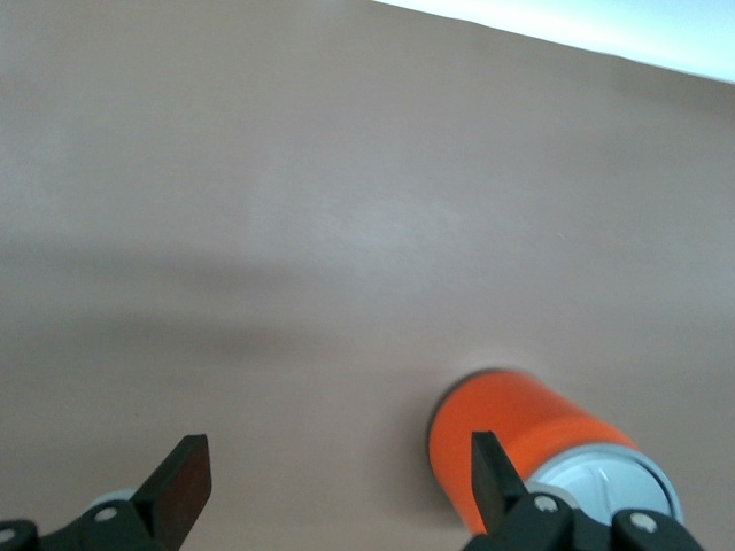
- From the wrist camera view, is the grey pull-tab lid at (609, 479) on the gripper's left side?
[A] Yes [B] No
- B
- How far forward of the tool tip is the grey pull-tab lid at (609, 479), along the tool axis?
[A] 19.4 cm [B] 12.0 cm [C] 7.4 cm [D] 31.4 cm
- A
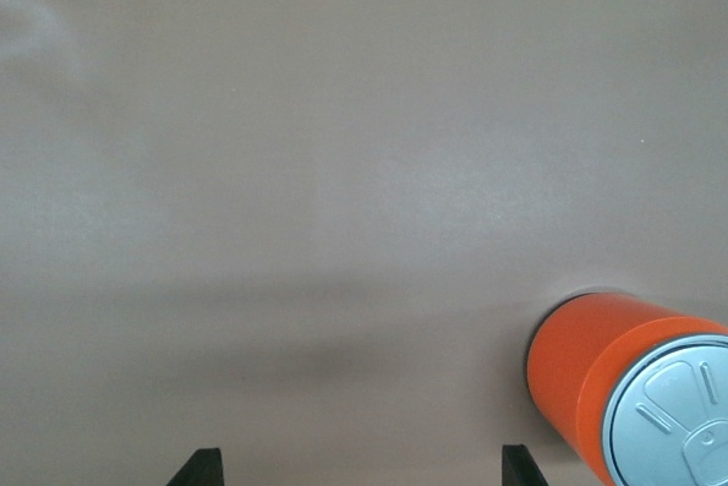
- From the wrist camera view, is the grey pull-tab lid at (694, 414) on the gripper's left side?
[A] No [B] Yes
- A
- How far forward of the tool tip is the grey pull-tab lid at (694, 414), along the tool axis?
[A] 20.8 cm [B] 39.7 cm
- A
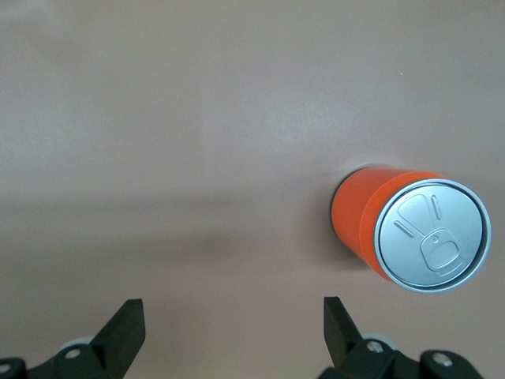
- From the wrist camera view, is the grey pull-tab lid at (434, 227) on the gripper's left side?
[A] Yes [B] No
- B
- How far forward of the tool tip is the grey pull-tab lid at (434, 227), along the tool axis?
[A] 12.4 cm [B] 25.5 cm [C] 52.5 cm
- B
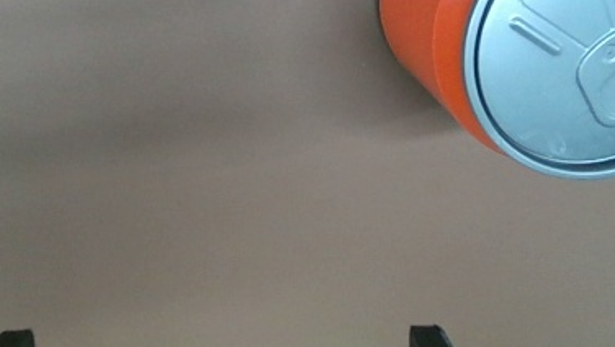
- From the wrist camera view, is the grey pull-tab lid at (609, 36) on the gripper's left side?
[A] Yes [B] No
- B
- How far forward of the tool tip is the grey pull-tab lid at (609, 36), along the tool axis?
[A] 10.9 cm [B] 3.2 cm [C] 5.9 cm [D] 20.1 cm
- D
